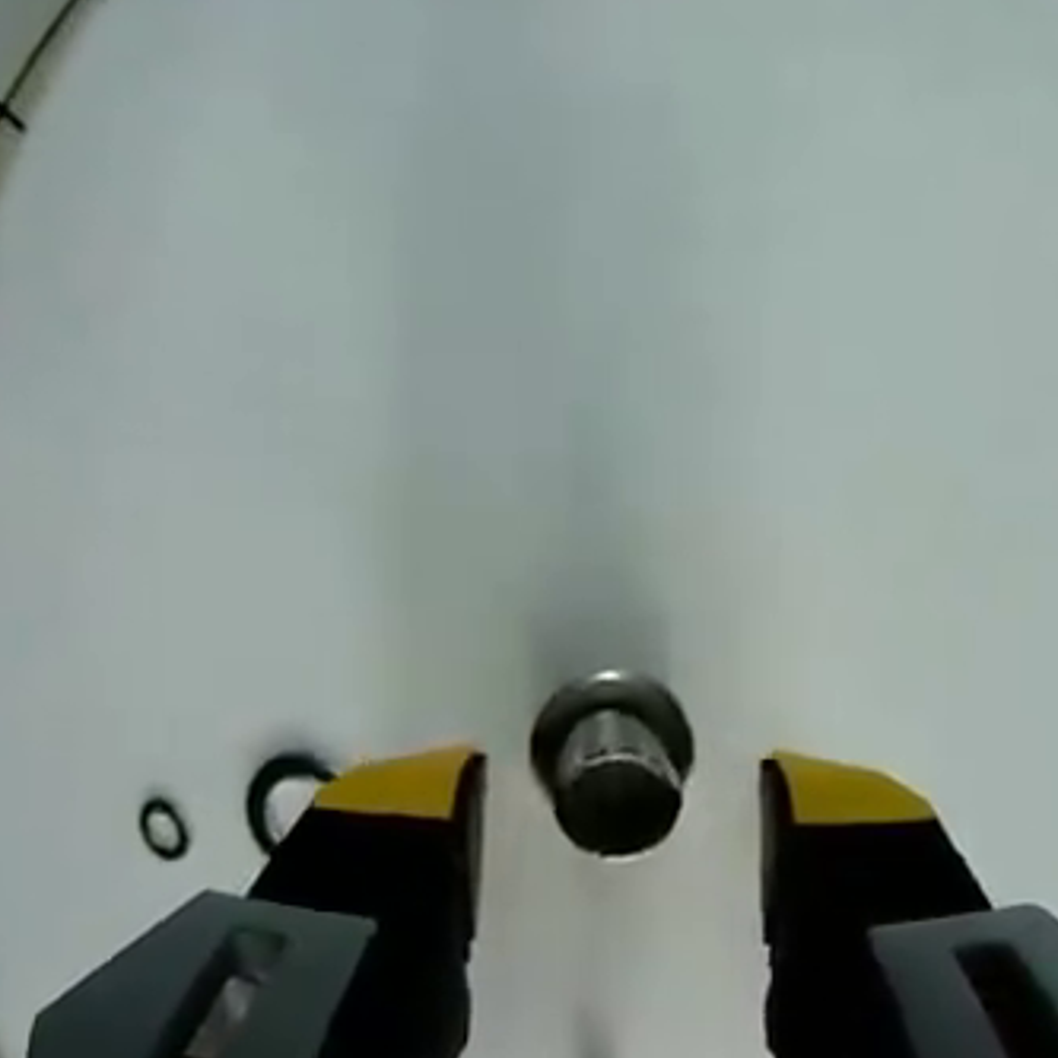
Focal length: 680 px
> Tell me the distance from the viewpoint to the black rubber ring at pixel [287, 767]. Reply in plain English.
Seen from the camera, the black rubber ring at pixel [287, 767] lies at a depth of 5.8 inches.
